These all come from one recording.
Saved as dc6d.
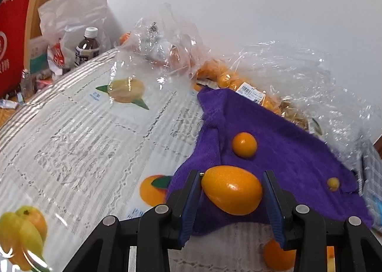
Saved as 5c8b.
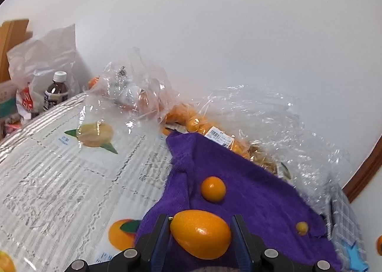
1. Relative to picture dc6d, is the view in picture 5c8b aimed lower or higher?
higher
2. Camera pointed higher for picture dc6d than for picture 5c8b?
no
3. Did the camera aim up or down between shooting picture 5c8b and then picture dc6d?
down
